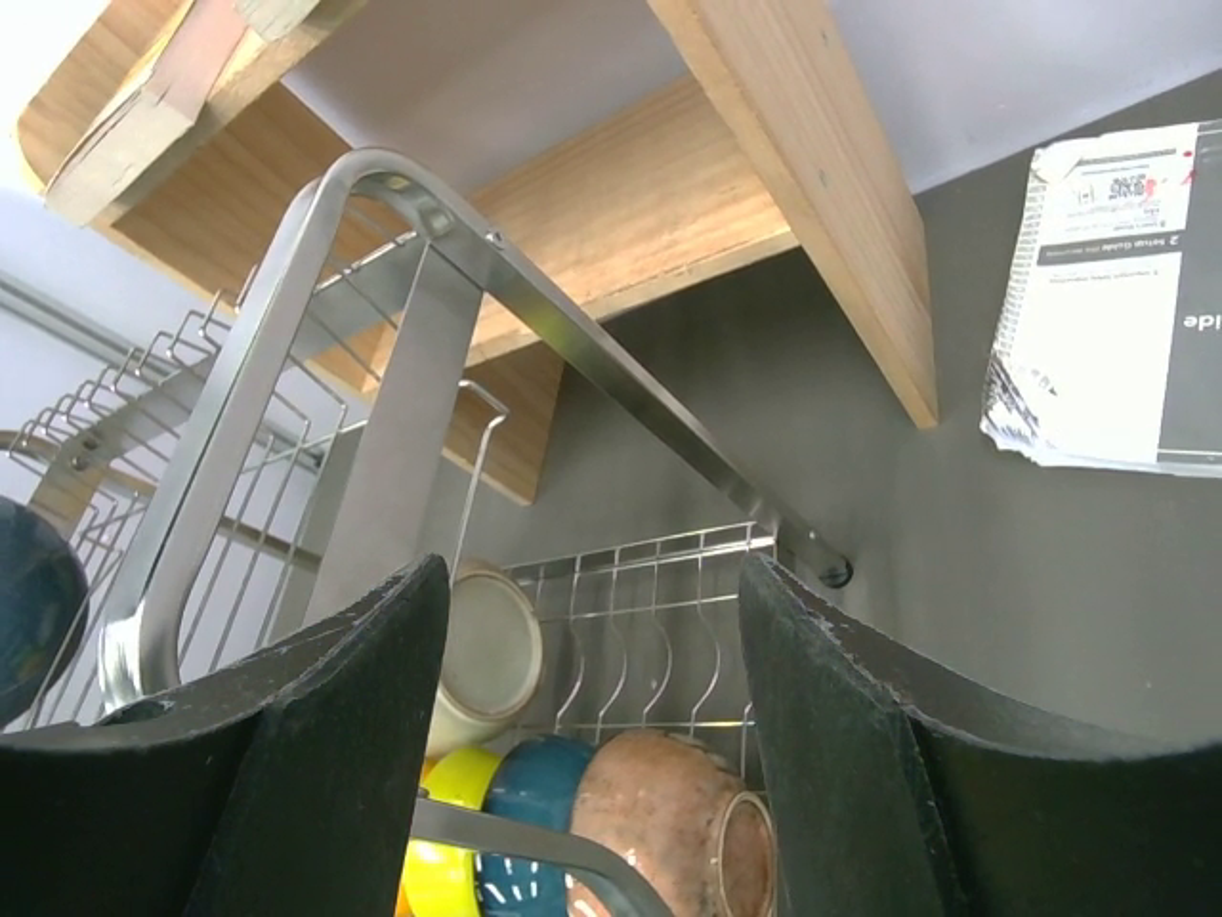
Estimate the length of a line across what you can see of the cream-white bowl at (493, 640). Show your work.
Real size ≈ 11.8 cm
Opposite edges: (478, 744), (505, 576)
Apparent size = √((505 − 478)² + (744 − 576)²) = 170 px
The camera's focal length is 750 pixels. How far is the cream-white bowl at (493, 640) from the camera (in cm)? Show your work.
Depth = focal length × real size / apparent size = 750 × 11.8 / 170 = 52.1 cm
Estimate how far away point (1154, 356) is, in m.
0.44
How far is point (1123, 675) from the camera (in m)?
0.39
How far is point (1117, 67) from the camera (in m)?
0.54
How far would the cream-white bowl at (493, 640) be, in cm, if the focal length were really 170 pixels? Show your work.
Depth = focal length × real size / apparent size = 170 × 11.8 / 170 = 11.8 cm
